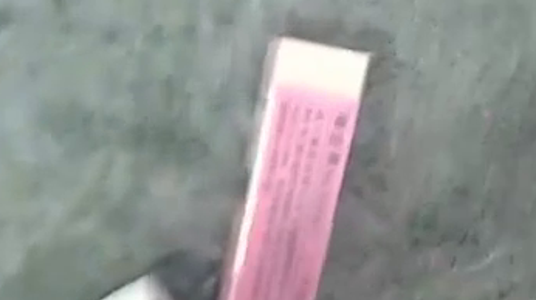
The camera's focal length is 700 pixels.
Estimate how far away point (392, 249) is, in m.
0.14
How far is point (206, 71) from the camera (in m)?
0.13
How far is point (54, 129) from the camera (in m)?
0.13
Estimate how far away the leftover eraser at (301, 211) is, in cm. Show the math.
True span ≈ 1.6 cm
Opposite edges: (245, 200), (333, 218)
Span in the image = sqrt((333 - 245)^2 + (218 - 200)^2) = 90 px
Distance = focal length * true span / span in the image = 700 * 1.6 / 90 = 12.4 cm
